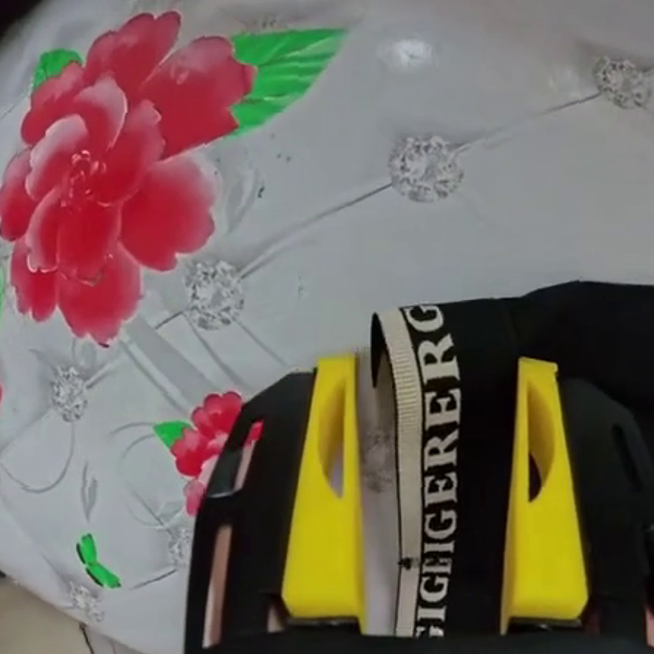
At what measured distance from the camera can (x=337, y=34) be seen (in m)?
0.175

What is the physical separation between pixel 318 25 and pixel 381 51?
0.037 m

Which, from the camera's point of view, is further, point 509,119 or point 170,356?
point 170,356

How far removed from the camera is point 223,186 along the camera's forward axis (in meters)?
0.185

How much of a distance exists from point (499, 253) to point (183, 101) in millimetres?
172

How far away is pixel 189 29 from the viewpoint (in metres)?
0.194

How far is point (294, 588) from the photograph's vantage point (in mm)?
63

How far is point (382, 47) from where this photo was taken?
0.169 metres

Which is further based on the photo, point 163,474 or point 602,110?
point 163,474

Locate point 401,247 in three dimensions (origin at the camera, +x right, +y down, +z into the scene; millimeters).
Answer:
(30, -33, 166)

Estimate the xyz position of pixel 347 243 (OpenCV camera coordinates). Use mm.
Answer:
(8, -35, 171)

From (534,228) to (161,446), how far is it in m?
0.196

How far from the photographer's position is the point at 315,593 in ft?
0.203

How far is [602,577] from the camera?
1.99 inches

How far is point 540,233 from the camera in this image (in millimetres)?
152

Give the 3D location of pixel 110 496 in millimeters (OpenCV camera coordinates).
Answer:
(-120, 85, 197)

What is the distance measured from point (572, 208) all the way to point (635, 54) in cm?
10.0

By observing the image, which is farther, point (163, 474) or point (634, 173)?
point (163, 474)

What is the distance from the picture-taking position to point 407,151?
0.166 metres

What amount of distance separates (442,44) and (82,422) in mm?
258

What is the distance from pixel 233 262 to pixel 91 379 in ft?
0.330
